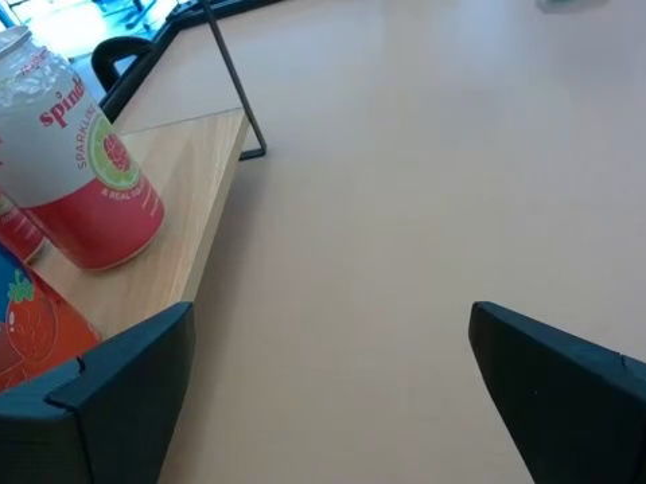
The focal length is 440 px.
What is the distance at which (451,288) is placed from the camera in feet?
0.808

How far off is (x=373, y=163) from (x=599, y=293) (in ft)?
0.584

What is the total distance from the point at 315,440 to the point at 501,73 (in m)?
0.340

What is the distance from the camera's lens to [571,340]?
0.085 m

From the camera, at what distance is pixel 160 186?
0.310m

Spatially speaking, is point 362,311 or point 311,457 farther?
point 362,311

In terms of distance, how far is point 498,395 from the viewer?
0.320ft

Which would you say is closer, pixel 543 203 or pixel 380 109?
pixel 543 203

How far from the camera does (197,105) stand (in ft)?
1.675

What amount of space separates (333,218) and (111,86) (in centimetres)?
49.7

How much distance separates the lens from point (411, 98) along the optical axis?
39.6 cm

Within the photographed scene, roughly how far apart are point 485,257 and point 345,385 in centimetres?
10.9

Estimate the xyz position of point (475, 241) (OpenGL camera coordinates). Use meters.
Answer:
(0.090, 0.000, -0.266)

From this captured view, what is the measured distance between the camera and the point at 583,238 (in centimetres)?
24.9

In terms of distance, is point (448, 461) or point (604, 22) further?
point (604, 22)

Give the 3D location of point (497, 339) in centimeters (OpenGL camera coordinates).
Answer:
(3.8, -2.1, -9.7)

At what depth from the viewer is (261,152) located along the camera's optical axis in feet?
1.287

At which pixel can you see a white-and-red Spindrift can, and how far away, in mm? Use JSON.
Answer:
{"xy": [61, 148], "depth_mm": 199}
